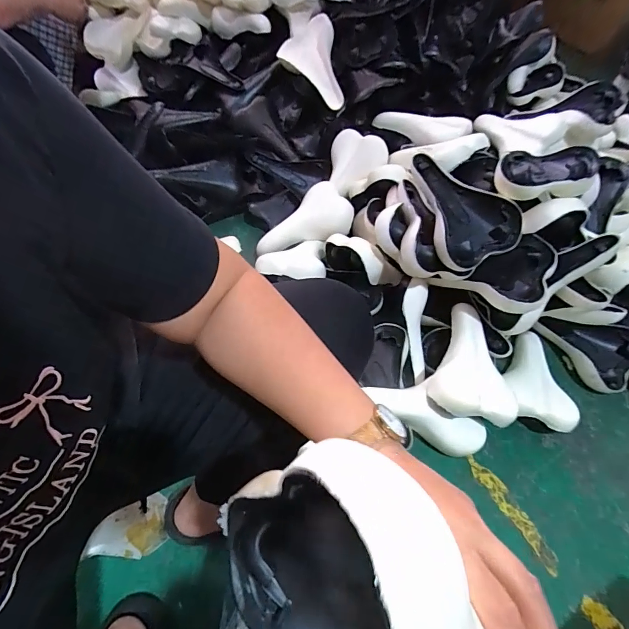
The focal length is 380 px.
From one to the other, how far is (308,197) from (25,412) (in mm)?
816

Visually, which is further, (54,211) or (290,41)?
(290,41)

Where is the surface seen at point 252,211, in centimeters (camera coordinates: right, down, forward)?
(-17.3, -28.5, 103.8)

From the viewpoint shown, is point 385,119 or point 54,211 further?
point 385,119

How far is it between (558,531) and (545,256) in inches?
19.34

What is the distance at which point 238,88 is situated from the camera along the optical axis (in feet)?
3.56

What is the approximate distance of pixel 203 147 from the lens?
1023mm

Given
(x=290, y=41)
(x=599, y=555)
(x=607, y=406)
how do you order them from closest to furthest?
(x=599, y=555), (x=607, y=406), (x=290, y=41)

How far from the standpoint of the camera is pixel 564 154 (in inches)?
27.73

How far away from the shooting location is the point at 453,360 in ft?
2.35

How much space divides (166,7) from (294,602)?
59.42 inches

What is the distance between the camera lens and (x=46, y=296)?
8.17 inches

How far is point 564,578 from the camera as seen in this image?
62.2 cm

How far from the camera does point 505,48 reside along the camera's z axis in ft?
3.62

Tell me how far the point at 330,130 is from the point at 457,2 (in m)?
0.44

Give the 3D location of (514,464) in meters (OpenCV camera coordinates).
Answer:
(0.384, 0.289, 0.721)

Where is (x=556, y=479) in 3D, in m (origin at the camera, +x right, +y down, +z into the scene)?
(0.457, 0.311, 0.709)

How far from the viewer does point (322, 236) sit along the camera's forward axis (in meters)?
0.95

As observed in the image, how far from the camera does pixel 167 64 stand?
3.753ft

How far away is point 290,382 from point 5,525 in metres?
0.19

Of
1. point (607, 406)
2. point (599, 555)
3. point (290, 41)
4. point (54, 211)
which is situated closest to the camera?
point (54, 211)

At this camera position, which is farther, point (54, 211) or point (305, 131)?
point (305, 131)

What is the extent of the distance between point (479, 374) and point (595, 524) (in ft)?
1.08
